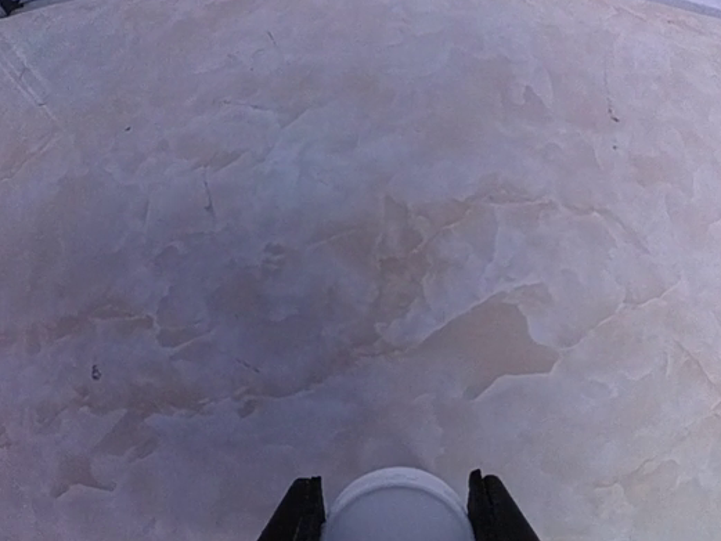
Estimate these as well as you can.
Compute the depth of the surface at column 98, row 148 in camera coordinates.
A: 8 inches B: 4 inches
A
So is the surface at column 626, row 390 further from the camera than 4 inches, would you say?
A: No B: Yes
B
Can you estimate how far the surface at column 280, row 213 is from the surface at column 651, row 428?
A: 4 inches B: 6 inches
B
